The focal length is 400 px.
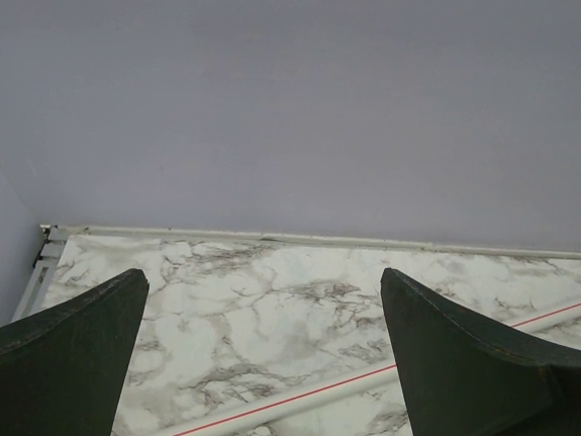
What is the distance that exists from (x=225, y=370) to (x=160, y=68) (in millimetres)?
354

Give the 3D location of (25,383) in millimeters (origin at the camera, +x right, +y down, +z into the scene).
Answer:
(-54, 34, 78)

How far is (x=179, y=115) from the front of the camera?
1.484 ft

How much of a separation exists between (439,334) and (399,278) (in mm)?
34

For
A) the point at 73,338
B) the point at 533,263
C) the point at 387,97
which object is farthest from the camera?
the point at 533,263

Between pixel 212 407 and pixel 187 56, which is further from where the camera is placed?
pixel 212 407

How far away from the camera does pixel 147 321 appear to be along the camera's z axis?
1.676 feet

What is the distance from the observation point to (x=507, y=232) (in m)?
0.620

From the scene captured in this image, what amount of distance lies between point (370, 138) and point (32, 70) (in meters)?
0.375

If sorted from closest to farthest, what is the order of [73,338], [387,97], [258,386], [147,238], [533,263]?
[73,338], [387,97], [258,386], [147,238], [533,263]

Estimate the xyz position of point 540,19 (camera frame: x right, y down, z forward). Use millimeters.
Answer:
(228, -181, 368)

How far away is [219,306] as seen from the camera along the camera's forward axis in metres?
0.535

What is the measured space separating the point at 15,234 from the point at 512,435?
641 mm

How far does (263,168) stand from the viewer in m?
0.516

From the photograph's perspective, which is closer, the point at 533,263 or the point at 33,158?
the point at 33,158

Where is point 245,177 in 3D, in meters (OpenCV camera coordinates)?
(-0.061, -0.054, 0.527)

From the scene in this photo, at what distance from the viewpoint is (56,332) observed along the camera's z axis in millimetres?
89

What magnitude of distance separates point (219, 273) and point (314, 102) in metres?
0.275

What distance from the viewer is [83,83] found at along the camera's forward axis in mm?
418

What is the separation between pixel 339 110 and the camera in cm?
44.6

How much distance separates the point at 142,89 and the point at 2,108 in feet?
0.560

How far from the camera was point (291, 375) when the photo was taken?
19.10 inches
